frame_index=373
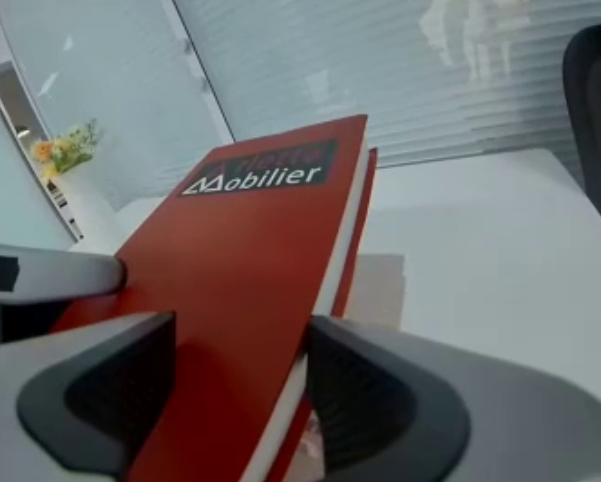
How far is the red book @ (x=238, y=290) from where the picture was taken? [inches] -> 5.0 inches.
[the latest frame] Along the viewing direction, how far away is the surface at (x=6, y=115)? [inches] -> 45.1 inches.
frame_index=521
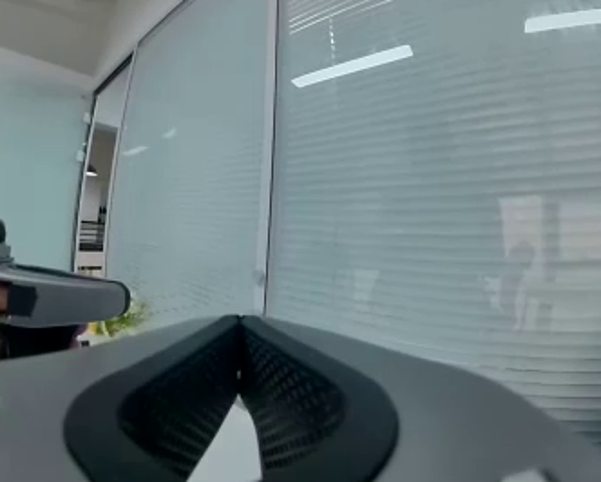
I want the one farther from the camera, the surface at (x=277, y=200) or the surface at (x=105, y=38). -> The surface at (x=105, y=38).
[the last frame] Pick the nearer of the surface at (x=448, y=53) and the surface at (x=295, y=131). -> The surface at (x=448, y=53).
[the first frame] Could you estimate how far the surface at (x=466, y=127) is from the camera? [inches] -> 17.2 inches.
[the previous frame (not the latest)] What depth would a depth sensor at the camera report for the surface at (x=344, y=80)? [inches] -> 17.8 inches.
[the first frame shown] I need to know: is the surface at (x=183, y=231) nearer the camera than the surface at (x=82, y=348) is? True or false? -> False.
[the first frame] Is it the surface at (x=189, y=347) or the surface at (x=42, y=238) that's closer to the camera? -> The surface at (x=189, y=347).
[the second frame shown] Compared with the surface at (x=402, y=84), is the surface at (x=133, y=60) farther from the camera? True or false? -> True.
